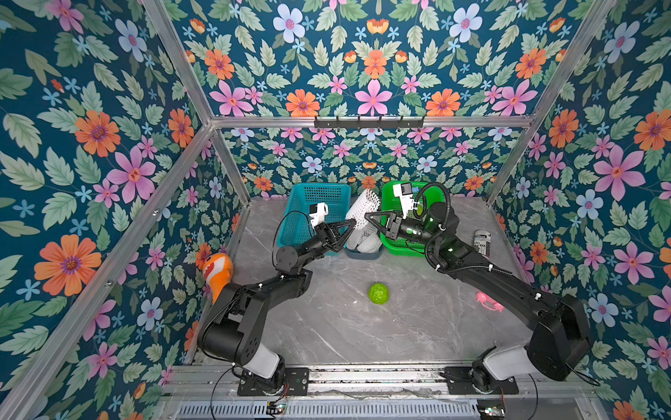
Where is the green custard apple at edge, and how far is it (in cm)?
(379, 293), 87.0 cm
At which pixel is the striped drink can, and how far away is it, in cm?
(483, 237), 104.1 cm
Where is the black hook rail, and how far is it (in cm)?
(417, 123), 93.6 cm
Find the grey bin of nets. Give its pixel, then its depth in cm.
(354, 254), 102.3 cm
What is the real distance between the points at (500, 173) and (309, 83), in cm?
88.1
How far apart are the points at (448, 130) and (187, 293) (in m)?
1.109
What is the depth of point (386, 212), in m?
0.655
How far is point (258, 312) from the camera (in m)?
0.464
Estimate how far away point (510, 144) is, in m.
1.039
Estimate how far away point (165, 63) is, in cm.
75.5
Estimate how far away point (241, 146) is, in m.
1.043
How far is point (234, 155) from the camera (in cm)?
108.6
